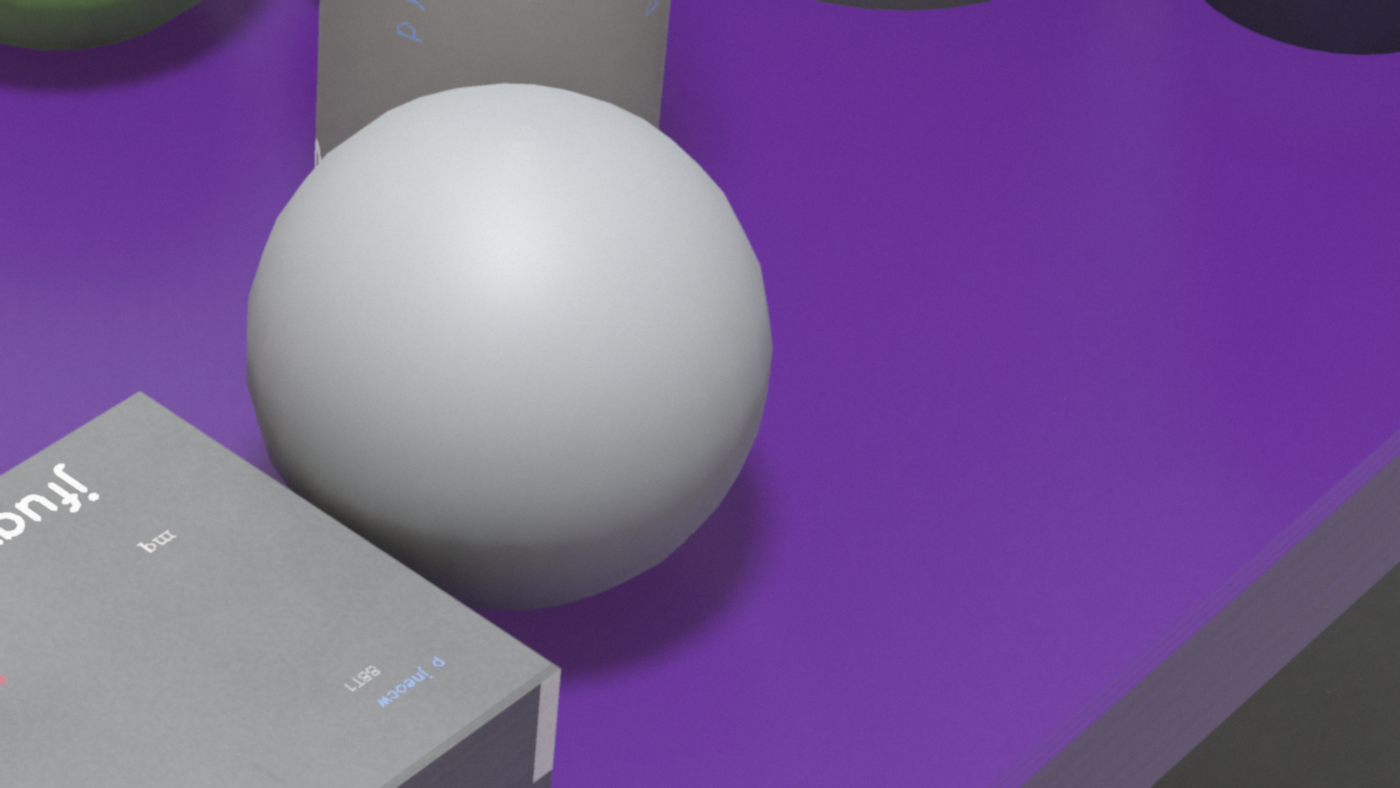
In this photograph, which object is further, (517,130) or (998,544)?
(998,544)

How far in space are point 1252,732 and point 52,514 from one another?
878 millimetres

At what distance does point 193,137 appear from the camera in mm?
625

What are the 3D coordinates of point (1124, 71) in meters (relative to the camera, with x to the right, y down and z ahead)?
(0.066, -0.050, 0.658)

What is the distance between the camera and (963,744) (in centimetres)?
53.9

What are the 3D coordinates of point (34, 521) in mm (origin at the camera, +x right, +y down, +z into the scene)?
(-81, 15, 517)

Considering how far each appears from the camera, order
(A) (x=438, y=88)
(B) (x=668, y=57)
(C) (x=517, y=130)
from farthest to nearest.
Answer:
(B) (x=668, y=57)
(A) (x=438, y=88)
(C) (x=517, y=130)

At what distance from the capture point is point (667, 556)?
540 mm

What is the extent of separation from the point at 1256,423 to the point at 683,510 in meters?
0.105

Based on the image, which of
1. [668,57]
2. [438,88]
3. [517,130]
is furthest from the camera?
[668,57]

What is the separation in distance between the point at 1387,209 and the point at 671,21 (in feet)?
0.372

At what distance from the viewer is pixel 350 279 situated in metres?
0.514

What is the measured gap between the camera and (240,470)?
1.729 feet

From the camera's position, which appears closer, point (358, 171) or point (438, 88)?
point (358, 171)

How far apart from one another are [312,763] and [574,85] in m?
0.115

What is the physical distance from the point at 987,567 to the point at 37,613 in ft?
0.433

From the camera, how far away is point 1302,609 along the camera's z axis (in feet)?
1.944

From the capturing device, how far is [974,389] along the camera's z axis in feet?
1.951

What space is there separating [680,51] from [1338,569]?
5.22 inches

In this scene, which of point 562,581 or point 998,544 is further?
point 998,544

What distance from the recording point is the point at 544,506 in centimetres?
51.4

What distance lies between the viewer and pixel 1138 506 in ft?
1.897

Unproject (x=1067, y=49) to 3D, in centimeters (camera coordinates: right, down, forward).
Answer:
(5.7, -5.4, 66.1)
